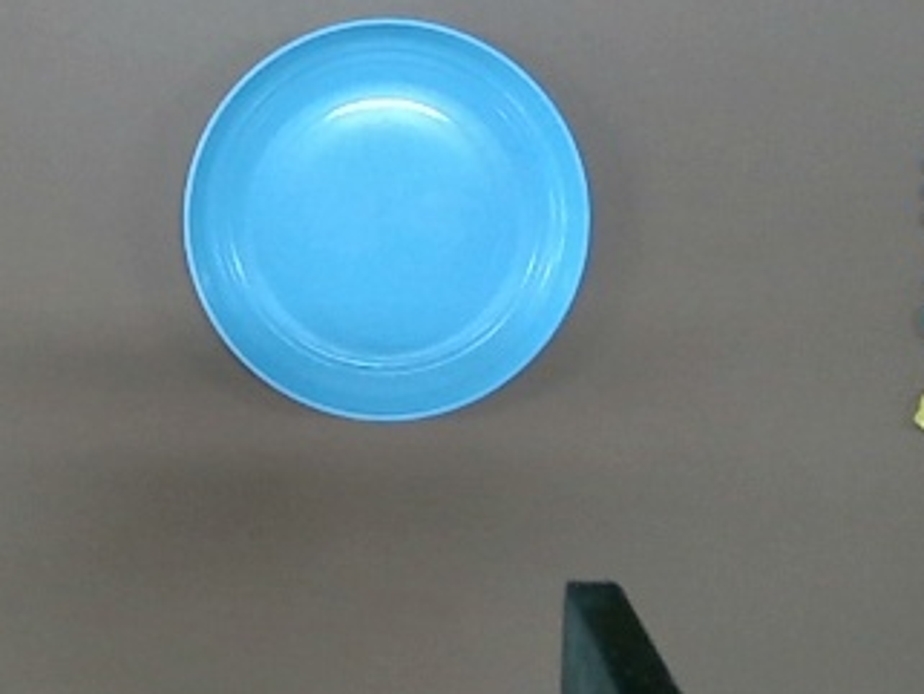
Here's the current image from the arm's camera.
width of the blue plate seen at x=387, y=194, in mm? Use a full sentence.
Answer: From the image, the width of the blue plate seen at x=387, y=194 is estimated at 196 mm.
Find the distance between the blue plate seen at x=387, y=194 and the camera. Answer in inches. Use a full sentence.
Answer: The camera is separated from the blue plate seen at x=387, y=194 by 22.1 in.
